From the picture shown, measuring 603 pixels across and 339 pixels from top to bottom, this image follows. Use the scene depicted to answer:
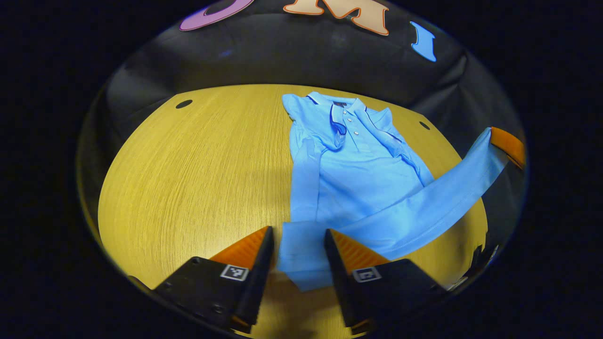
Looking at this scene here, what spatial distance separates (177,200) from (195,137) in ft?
0.44

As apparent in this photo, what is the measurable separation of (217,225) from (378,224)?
0.18m

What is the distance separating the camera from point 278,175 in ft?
0.61

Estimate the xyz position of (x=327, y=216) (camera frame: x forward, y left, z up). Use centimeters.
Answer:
(15.8, -2.9, -5.6)

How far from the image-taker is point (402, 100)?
0.46 meters

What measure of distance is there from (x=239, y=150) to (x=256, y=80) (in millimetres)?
342

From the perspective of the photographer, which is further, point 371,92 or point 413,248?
point 371,92

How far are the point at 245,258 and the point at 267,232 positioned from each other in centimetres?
4.4

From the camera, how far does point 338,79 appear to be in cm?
39.1

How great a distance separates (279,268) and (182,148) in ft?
0.81

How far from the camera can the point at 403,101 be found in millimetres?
463

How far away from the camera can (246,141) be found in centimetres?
21.6

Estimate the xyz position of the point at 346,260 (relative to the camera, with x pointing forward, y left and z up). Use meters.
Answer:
(0.082, -0.030, -0.068)

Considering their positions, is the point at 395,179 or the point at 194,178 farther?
the point at 395,179

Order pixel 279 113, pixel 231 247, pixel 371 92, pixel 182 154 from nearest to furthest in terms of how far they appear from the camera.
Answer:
pixel 231 247 → pixel 182 154 → pixel 279 113 → pixel 371 92

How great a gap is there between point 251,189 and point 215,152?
92 mm

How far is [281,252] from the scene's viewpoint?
4.89 inches

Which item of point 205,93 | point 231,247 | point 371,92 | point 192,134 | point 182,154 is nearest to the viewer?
point 231,247

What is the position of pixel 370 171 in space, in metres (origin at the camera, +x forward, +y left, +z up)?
(0.209, -0.102, 0.001)

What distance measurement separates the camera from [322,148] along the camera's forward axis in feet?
0.71

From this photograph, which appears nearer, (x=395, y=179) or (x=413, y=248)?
(x=413, y=248)

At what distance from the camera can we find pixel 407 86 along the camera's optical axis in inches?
15.31

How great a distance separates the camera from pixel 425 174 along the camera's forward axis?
0.701ft
